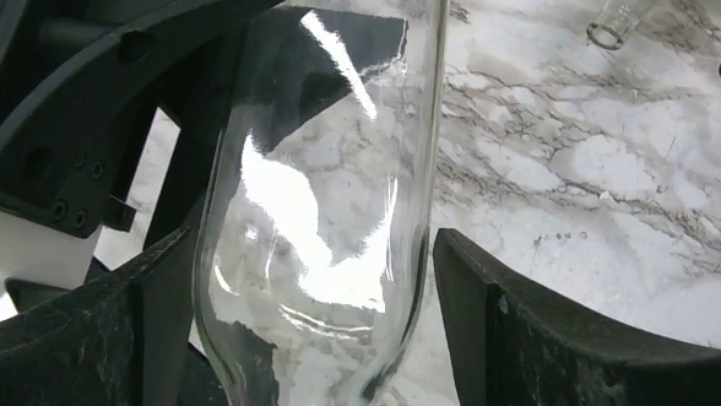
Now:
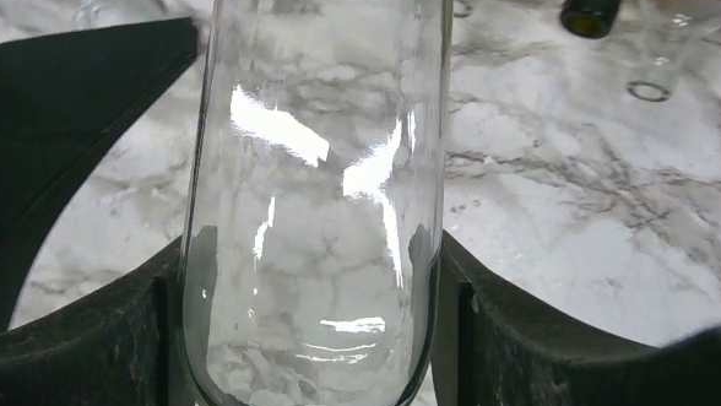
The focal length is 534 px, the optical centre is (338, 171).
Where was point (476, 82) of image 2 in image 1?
[608, 116]
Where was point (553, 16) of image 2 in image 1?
[707, 64]
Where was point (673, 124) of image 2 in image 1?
out of view
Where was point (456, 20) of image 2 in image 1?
[599, 51]
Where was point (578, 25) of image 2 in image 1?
out of view
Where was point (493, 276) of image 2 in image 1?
on the gripper
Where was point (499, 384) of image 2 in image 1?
on the gripper
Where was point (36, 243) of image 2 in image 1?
moved
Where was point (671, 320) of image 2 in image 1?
out of view
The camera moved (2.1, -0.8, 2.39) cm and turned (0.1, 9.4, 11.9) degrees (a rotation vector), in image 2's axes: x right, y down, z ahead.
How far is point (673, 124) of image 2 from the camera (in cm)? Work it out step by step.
Match in image 1: out of view, so can't triangulate
Depth ≈ 43.5 cm
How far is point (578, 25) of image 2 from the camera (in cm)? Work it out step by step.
Match in image 1: out of view, so can't triangulate
Depth ≈ 29.9 cm
